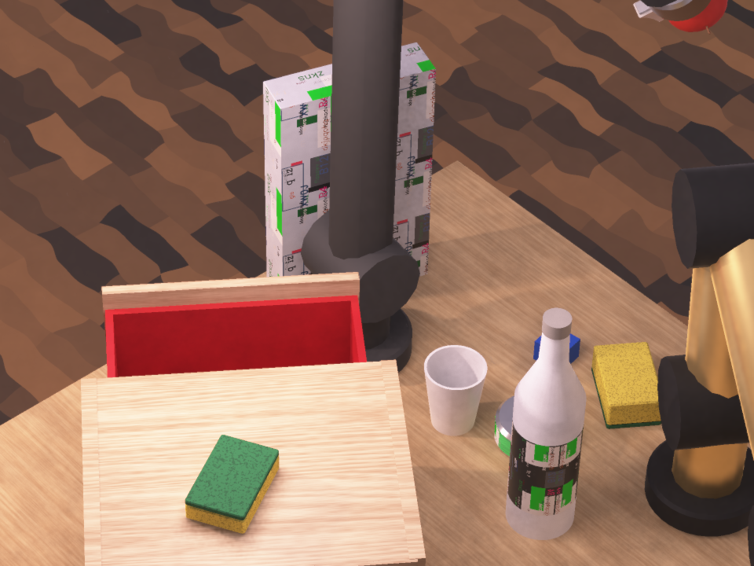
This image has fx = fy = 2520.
If I'm looking through this camera, how far away is the bottle at (547, 437), in feet?
8.7 feet
Could you check if the sponge at (232, 483) is closer to the camera than 15 feet? True or false?
True
Please compare the spot at pixel (107, 314) and the spot at pixel (459, 213) and say which is nearer to the camera.
The spot at pixel (107, 314)
How far into the scene is the spot at pixel (278, 302), counting from the camera, in feet?
8.7 feet
